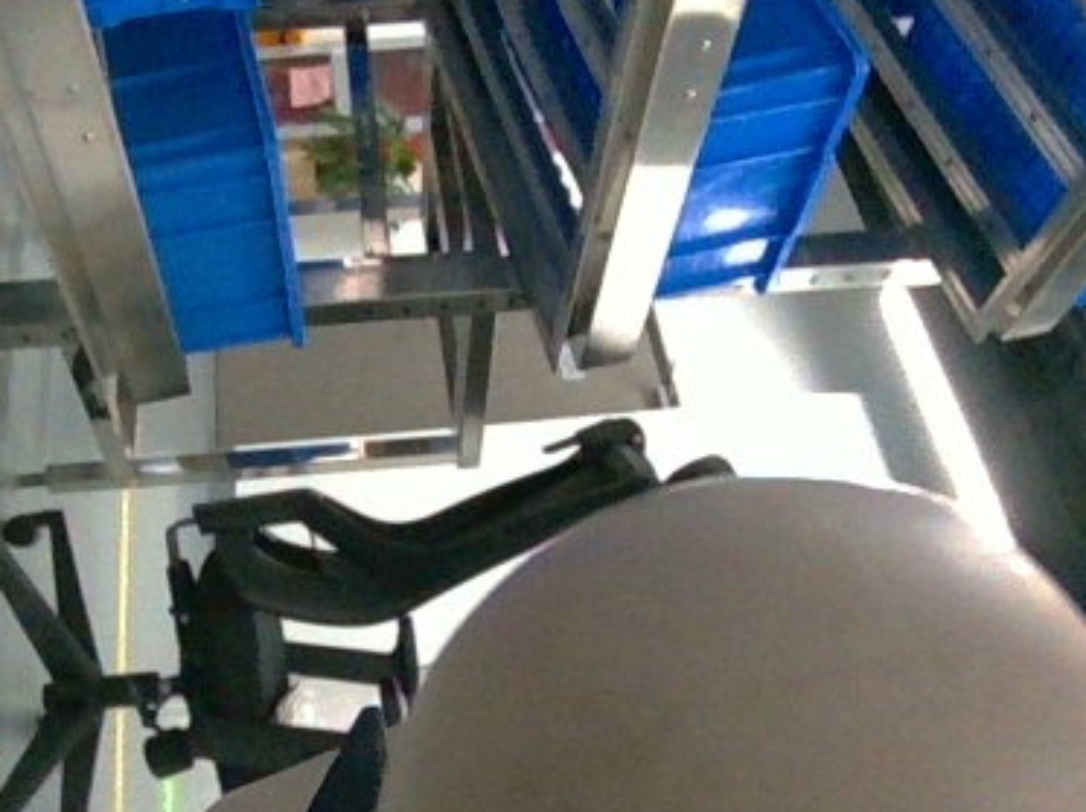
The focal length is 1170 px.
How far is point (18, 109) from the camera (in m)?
1.040
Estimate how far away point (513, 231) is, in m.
1.547
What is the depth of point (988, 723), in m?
0.067
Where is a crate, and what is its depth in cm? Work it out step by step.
Position in the image: (216, 237)
Edges: (141, 200), (277, 166)
Span in the image = √((277 - 141)² + (200 - 166)²) = 140 px
Physical span ≈ 15.1 cm
Depth = focal length · physical span / span in the image = 1170 · 15.1 / 140 = 126.2 cm
